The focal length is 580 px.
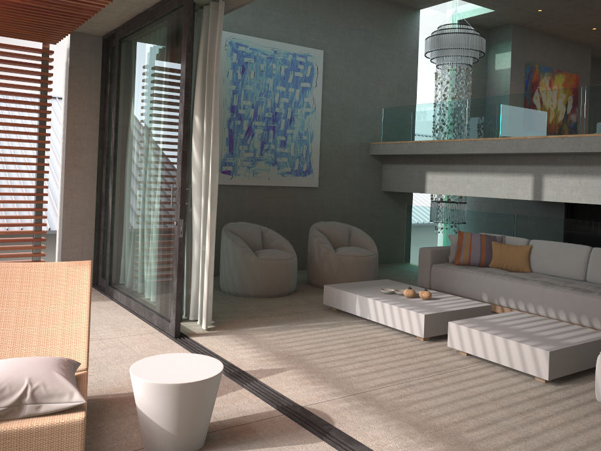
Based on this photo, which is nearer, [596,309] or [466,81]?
[596,309]

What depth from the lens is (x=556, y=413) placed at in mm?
3637

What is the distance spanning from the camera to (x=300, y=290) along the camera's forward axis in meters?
7.16

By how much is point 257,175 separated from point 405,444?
536 centimetres

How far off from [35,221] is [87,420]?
12.8 ft

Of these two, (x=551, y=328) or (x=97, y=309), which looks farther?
(x=97, y=309)

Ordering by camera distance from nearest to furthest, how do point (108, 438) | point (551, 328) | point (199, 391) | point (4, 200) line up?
point (199, 391)
point (108, 438)
point (551, 328)
point (4, 200)

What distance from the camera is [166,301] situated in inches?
201

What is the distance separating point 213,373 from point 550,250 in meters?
4.78

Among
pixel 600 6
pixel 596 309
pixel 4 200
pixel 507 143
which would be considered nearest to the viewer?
pixel 596 309

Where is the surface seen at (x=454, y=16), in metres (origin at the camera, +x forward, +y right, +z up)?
(10.15, 2.79, 3.77)

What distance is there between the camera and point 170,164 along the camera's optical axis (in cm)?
503

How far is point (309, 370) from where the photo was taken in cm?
425

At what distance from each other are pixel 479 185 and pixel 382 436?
5265mm

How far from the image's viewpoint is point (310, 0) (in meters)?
8.30

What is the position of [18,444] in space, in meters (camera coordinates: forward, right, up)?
(2.61, -1.21, -0.94)

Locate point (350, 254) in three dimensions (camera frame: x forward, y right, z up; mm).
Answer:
(7235, 626, -349)

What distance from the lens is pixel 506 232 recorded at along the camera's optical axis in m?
8.08

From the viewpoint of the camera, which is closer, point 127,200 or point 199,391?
point 199,391

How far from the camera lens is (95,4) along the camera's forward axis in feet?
15.7

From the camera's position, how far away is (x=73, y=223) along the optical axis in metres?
6.76

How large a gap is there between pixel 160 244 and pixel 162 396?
2.52 meters

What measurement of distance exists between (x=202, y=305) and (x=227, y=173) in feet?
9.29
